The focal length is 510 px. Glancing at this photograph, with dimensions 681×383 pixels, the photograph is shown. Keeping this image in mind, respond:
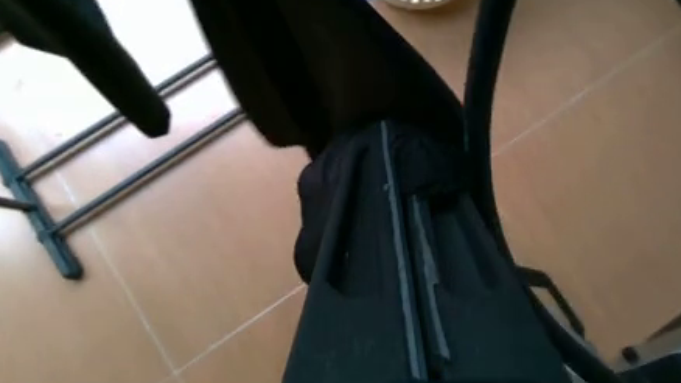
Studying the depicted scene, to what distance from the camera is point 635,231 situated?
1.270 meters

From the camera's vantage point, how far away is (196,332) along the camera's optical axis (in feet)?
4.031

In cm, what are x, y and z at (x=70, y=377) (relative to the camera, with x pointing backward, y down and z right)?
(-121.0, 42.8, -62.4)

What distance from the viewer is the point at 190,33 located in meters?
1.310

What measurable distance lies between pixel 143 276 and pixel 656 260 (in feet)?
4.169

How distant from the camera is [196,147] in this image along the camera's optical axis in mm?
1275

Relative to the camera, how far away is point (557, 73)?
132.1cm

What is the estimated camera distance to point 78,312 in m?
1.227

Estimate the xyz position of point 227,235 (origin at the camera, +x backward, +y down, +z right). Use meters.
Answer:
(-1.255, 0.104, -0.276)

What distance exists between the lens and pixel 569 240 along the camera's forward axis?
126.7 cm

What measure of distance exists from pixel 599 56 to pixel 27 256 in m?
1.546

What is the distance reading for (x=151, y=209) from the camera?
4.129 ft

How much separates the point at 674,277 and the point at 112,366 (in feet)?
4.533

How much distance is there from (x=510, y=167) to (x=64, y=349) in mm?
1166

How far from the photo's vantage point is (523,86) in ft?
4.312

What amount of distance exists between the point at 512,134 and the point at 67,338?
3.916ft

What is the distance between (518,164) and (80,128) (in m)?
1.114

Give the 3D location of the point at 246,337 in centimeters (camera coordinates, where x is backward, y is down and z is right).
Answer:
(-123.1, 34.1, -22.4)
